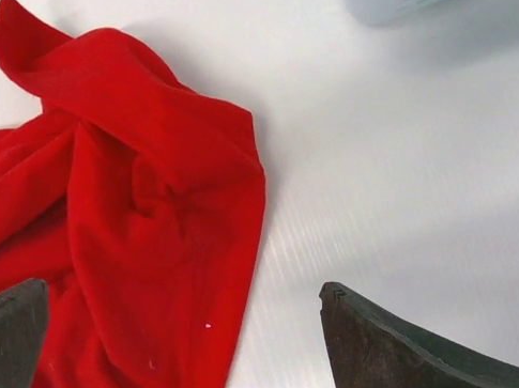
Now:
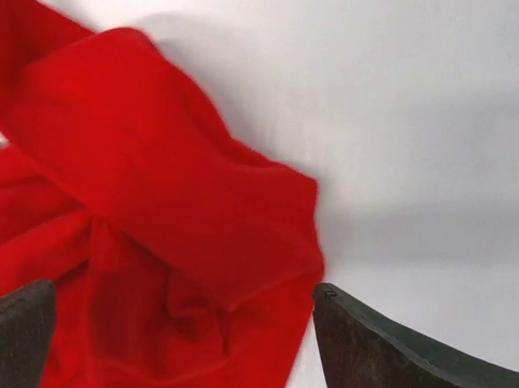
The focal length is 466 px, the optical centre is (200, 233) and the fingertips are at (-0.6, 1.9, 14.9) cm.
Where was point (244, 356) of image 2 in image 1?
[211, 266]
